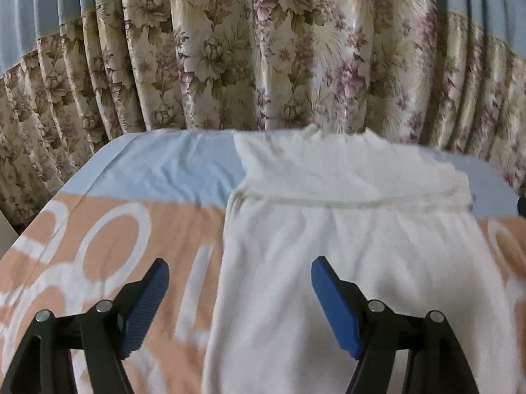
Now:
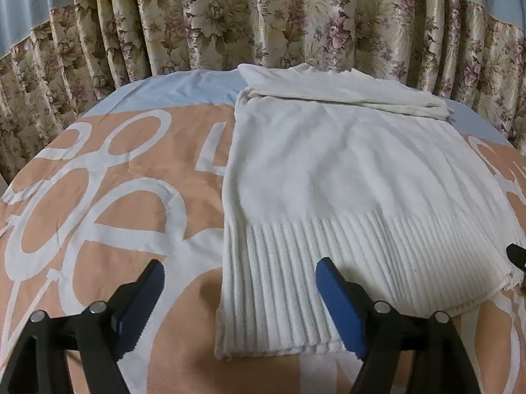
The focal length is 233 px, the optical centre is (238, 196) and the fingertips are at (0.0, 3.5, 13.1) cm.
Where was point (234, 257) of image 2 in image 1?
out of view
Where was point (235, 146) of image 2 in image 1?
[220, 306]
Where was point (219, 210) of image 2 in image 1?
out of view
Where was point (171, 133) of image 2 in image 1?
[149, 258]
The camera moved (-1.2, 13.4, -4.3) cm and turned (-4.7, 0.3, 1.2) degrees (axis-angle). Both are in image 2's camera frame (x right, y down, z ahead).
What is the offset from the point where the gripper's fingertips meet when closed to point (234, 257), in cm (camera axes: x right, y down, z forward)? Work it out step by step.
In image 1: out of view, so can't triangulate
Estimated depth ~ 14.3 cm
Right of the camera = (x - centre x) * depth / focal length = (234 - 238) * 14.3 / 233 = -0.2 cm
Down from the camera = (y - centre y) * depth / focal length = (257 - 196) * 14.3 / 233 = 3.7 cm
Offset = (right, down, depth) - fingertips = (-0.2, 3.7, 14.3) - (0.0, 3.5, 13.1) = (-0.2, 0.2, 1.2) cm
Between the fingers? maybe
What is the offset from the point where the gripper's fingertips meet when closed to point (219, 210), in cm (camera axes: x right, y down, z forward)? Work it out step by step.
In image 1: out of view, so can't triangulate
Estimated depth ~ 18.3 cm
Right of the camera = (x - centre x) * depth / focal length = (219 - 238) * 18.3 / 233 = -1.5 cm
Down from the camera = (y - centre y) * depth / focal length = (210 - 196) * 18.3 / 233 = 1.1 cm
Offset = (right, down, depth) - fingertips = (-1.5, 1.1, 18.3) - (0.0, 3.5, 13.1) = (-1.5, -2.4, 5.2) cm
Between the fingers? no
